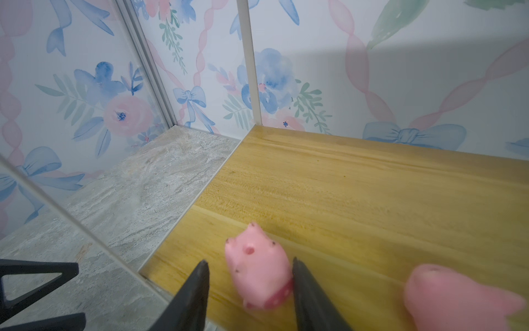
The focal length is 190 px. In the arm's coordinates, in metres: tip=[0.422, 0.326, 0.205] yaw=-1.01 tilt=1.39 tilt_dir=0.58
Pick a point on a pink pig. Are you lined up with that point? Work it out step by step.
Pink pig: pixel (258, 272)
Spot straight below the gripper: (248, 271)
Offset right in the picture ≈ 0.006 m
Offset up in the picture ≈ -0.006 m
Picture right, in the arm's axes = (cos(yaw), sin(yaw)) = (cos(-1.01), sin(-1.01)) = (0.532, -0.847)
Picture up, in the arm's axes = (-sin(yaw), cos(yaw)) = (0.847, 0.532)
Move = offset right × picture right + offset up × picture up = 0.006 × (0.532, -0.847) + (-0.006) × (0.847, 0.532) = (-0.002, -0.008) m
New position = tip + move = (0.422, 0.326) + (-0.002, -0.008) = (0.420, 0.318) m
Length of the move = √((-0.002)² + (-0.008)²) = 0.008 m
Lined up (within 0.02 m)? 0.008 < 0.02, so yes
